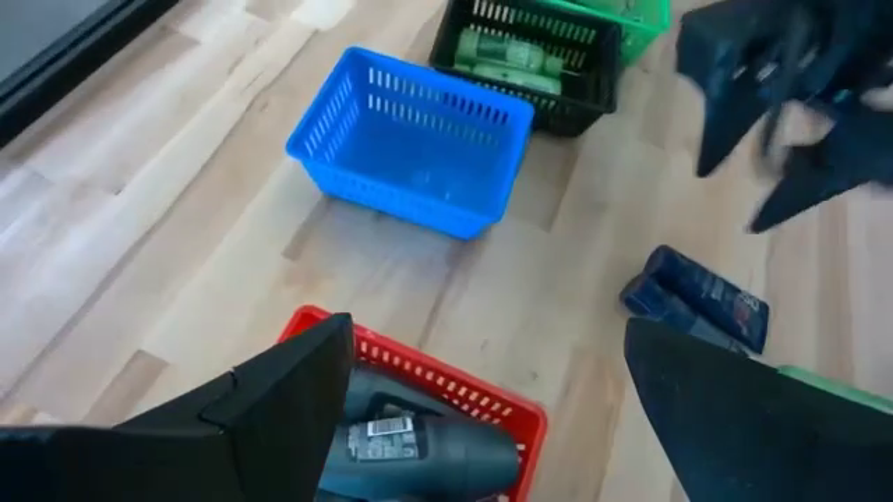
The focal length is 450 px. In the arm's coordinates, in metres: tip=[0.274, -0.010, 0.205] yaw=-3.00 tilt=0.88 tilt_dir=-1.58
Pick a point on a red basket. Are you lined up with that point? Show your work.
Red basket: at (480, 405)
Spot straight below the gripper: (419, 430)
Error right in the picture ≈ 0.035 m
Error up in the picture ≈ 0.015 m
Picture right, in the arm's axes = (cos(yaw), sin(yaw)) = (cos(-3.00), sin(-3.00)) = (-0.990, -0.141)
Picture up, in the arm's axes = (-sin(yaw), cos(yaw)) = (0.141, -0.990)
Move = error right × picture right + error up × picture up = 0.035 × (-0.990, -0.141) + 0.015 × (0.141, -0.990) = (-0.033, -0.020) m
Target = tip + move = (0.274, -0.010) + (-0.033, -0.020) = (0.241, -0.030) m
Length of the move = √((-0.033)² + (-0.020)²) = 0.039 m
Lined up (within 0.02 m)? 0.039 ≥ 0.02, so no
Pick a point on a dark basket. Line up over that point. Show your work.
Dark basket: at (537, 63)
Spot straight below the gripper: (419, 430)
Error right in the picture ≈ 0.099 m
Error up in the picture ≈ 0.321 m
Picture right, in the arm's axes = (cos(yaw), sin(yaw)) = (cos(-3.00), sin(-3.00)) = (-0.990, -0.141)
Picture up, in the arm's axes = (-sin(yaw), cos(yaw)) = (0.141, -0.990)
Move = error right × picture right + error up × picture up = 0.099 × (-0.990, -0.141) + 0.321 × (0.141, -0.990) = (-0.053, -0.332) m
Target = tip + move = (0.274, -0.010) + (-0.053, -0.332) = (0.221, -0.342) m
Length of the move = √((-0.053)² + (-0.332)²) = 0.336 m
Lined up to begin with (within 0.02 m)? 0.336 ≥ 0.02, so no
